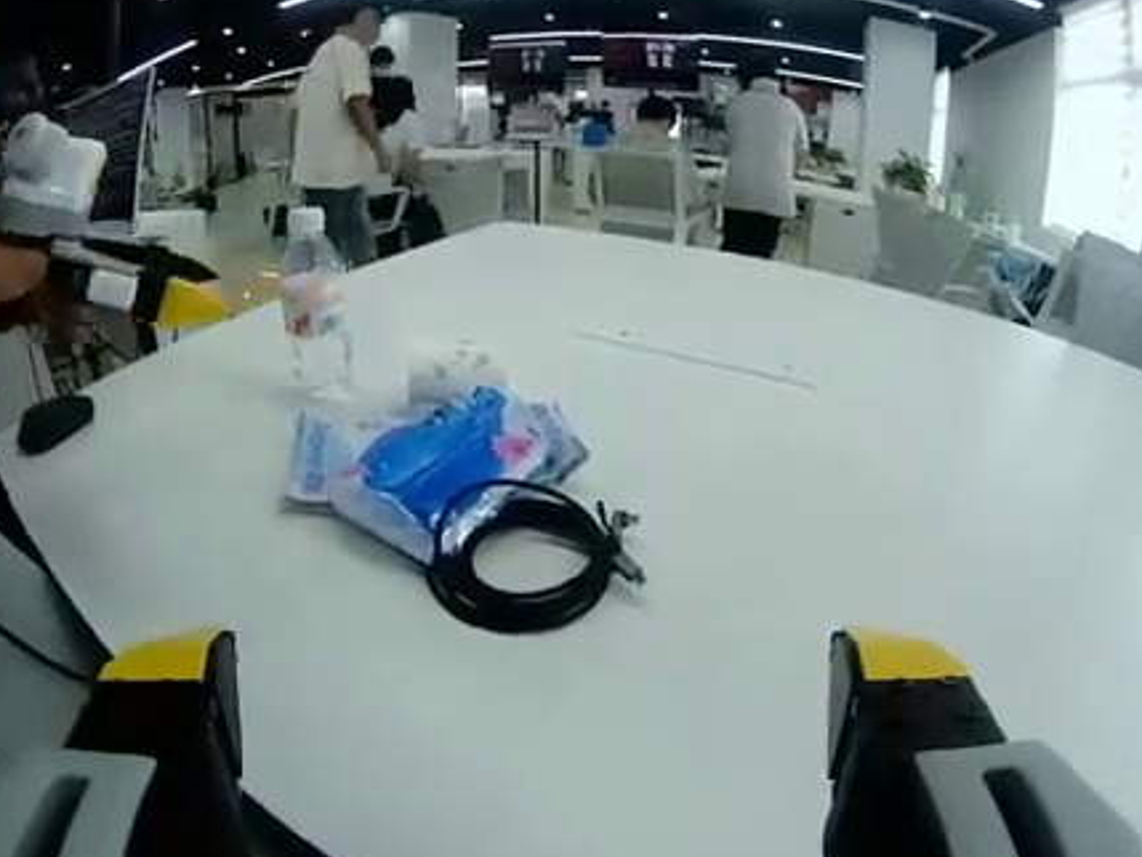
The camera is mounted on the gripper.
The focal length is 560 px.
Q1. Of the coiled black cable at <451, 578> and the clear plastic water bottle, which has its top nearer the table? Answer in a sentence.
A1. It's the coiled black cable.

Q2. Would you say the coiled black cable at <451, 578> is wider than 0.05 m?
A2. Yes

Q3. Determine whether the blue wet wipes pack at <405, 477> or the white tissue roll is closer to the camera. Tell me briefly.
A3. Looks like the blue wet wipes pack.

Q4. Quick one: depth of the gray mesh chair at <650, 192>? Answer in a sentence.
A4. The camera is 2.508 m from the gray mesh chair at <650, 192>.

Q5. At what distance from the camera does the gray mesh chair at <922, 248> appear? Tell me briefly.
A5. 1.309 m, roughly.

